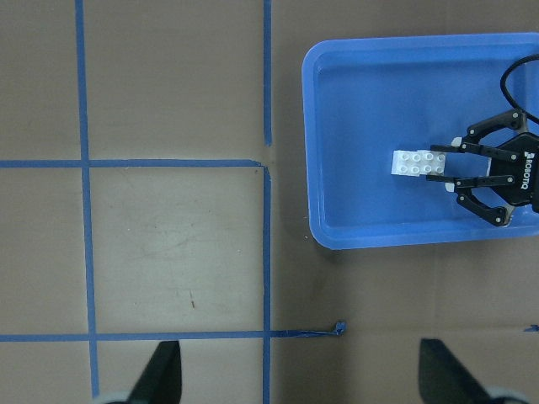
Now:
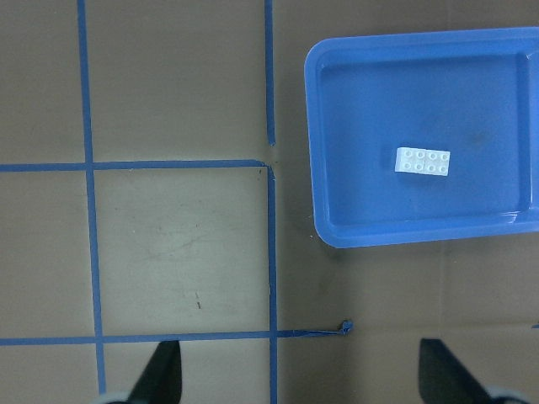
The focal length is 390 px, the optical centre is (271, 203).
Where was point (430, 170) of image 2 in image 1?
[426, 170]
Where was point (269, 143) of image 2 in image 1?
[266, 143]
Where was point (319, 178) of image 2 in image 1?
[315, 179]
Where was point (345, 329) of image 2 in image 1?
[339, 330]
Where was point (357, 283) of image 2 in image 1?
[351, 284]
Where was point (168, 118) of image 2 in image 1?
[164, 116]
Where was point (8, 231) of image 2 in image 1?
[2, 227]
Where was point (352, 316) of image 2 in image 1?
[346, 317]
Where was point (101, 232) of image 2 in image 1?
[96, 230]
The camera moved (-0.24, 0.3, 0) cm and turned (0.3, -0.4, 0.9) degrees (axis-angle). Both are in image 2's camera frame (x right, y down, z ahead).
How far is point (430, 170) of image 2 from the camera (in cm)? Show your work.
Match in image 1: (426, 170)
Lens distortion: small
Without the rotation = (426, 170) rotated by (-0.3, 0.4, -0.9) degrees = (429, 170)
Shift in x = 429 − 430 = -1 px, too small to triangulate
Estimated depth ≈ 51.7 cm
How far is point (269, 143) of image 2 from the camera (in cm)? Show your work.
Match in image 1: (266, 143)
Lens distortion: small
Without the rotation = (266, 143) rotated by (-0.3, 0.4, -0.9) degrees = (268, 145)
Shift in y = 145 − 143 = 2 px, too small to triangulate
Estimated depth ≈ 52.3 cm
